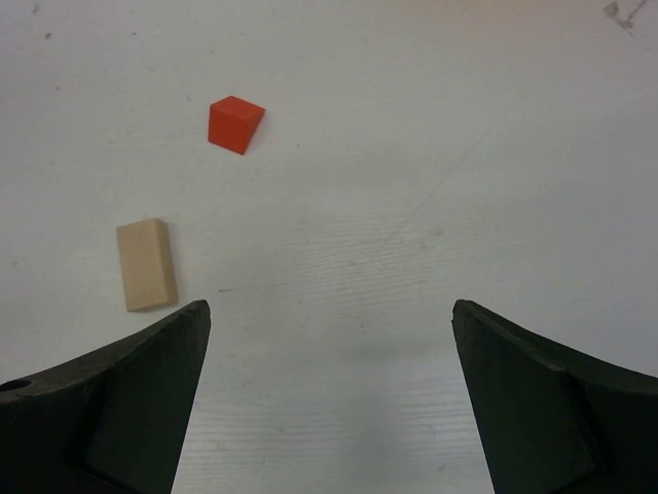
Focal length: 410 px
[request] If the tan block at (144, 263) were removed, would the number of items to the right of the gripper, from the camera's view, go down? Format: JSON
[reply] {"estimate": "no"}
[request] In a sideways sweep starting at the far right edge of the camera view, does the gripper line up with the tan block at (144, 263) after or before its current spot? Format: JSON
[reply] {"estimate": "after"}
